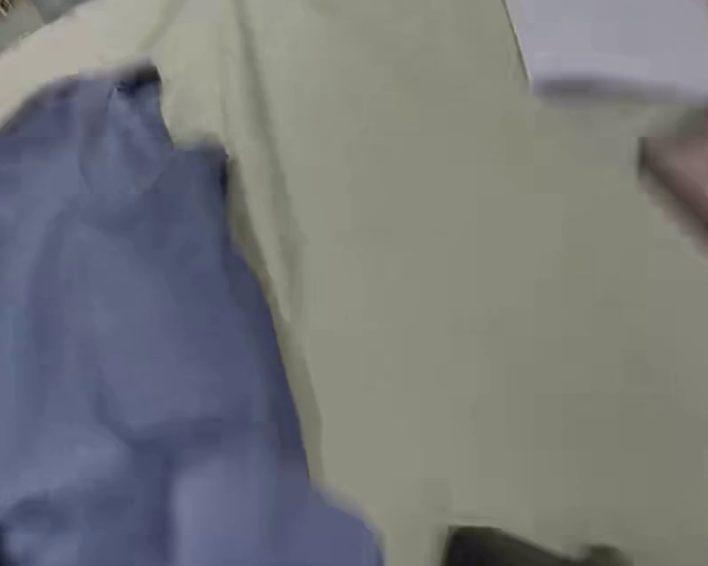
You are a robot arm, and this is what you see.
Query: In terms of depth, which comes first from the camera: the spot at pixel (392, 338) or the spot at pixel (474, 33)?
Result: spot at pixel (392, 338)
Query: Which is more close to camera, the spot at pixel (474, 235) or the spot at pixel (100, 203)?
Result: spot at pixel (474, 235)
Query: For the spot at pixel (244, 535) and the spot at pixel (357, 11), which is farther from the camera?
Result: spot at pixel (357, 11)
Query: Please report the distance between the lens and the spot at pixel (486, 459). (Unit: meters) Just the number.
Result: 0.143
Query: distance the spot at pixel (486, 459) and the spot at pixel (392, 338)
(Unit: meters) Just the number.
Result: 0.053
